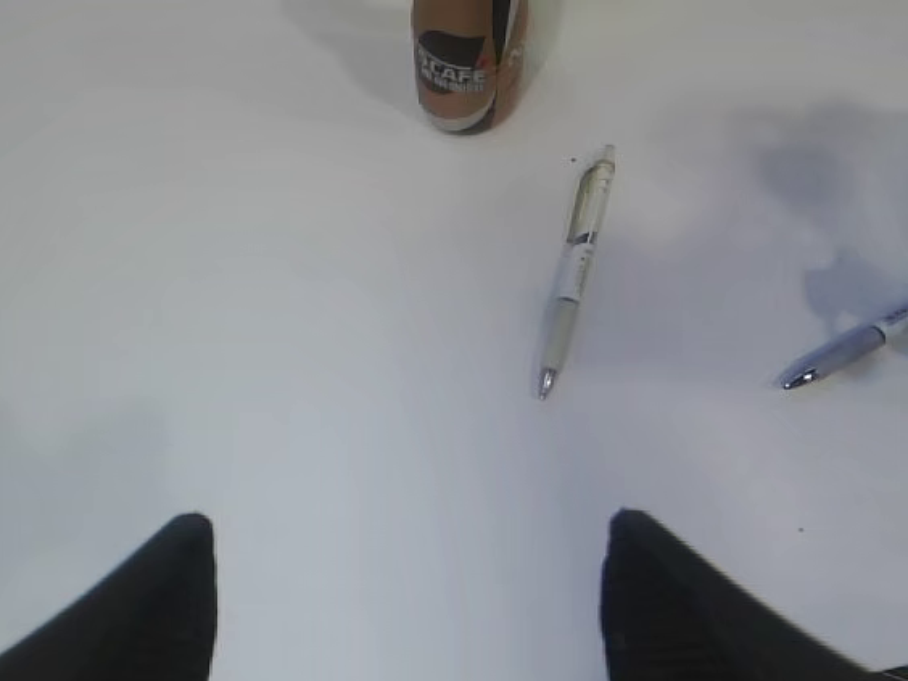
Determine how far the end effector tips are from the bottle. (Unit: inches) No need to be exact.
12

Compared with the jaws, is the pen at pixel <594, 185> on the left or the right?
right

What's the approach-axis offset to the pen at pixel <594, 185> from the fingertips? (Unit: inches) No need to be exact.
13

